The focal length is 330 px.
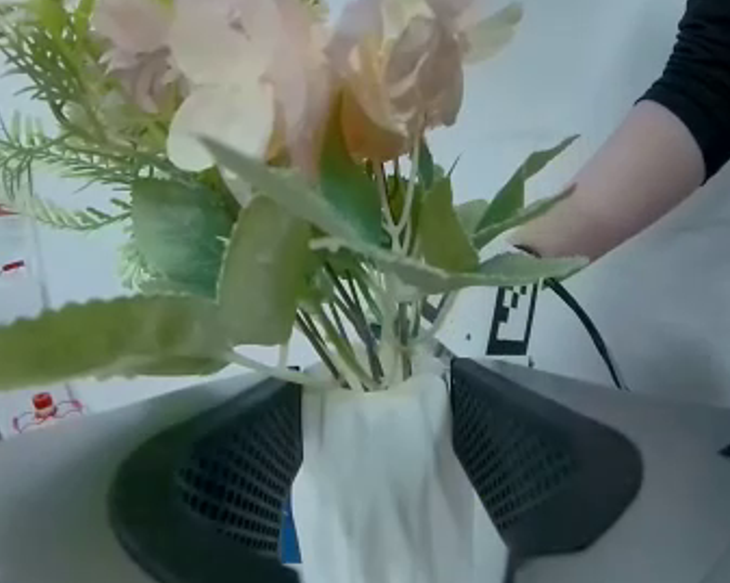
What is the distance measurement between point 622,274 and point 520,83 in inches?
9.17

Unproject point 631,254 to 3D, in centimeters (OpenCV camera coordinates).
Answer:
(28.0, -2.5, 28.8)

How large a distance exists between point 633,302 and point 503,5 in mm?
360

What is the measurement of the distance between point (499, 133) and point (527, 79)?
0.224ft

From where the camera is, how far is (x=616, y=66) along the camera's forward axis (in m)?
0.24

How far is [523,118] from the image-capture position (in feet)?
0.95

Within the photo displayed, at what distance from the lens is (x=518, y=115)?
290 millimetres

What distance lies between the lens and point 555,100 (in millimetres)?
272

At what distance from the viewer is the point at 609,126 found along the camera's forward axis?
261mm

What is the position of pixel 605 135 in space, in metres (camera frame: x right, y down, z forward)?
(0.253, -0.150, 0.265)

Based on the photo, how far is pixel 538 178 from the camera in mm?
303

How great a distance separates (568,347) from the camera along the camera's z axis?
33.5 centimetres

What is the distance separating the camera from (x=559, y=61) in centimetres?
25.6

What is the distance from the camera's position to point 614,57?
0.765 ft

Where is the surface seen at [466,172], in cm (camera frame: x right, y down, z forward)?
(11.2, -12.7, 32.8)

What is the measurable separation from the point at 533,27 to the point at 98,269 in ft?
3.10

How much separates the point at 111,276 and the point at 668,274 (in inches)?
37.79
